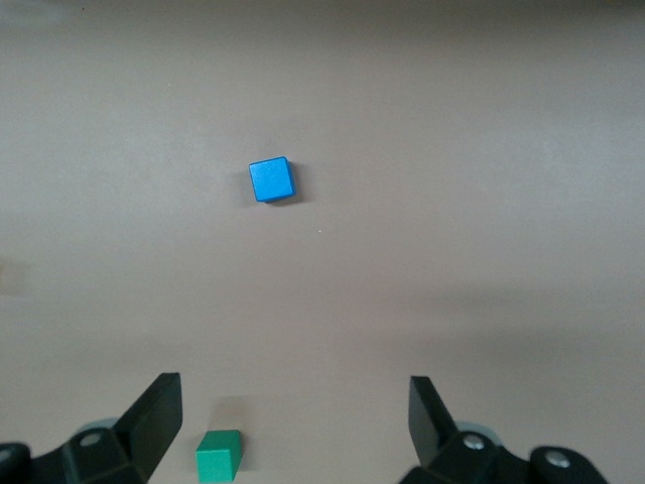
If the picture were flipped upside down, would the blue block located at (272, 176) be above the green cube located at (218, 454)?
No
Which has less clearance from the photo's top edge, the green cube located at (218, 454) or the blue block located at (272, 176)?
The blue block
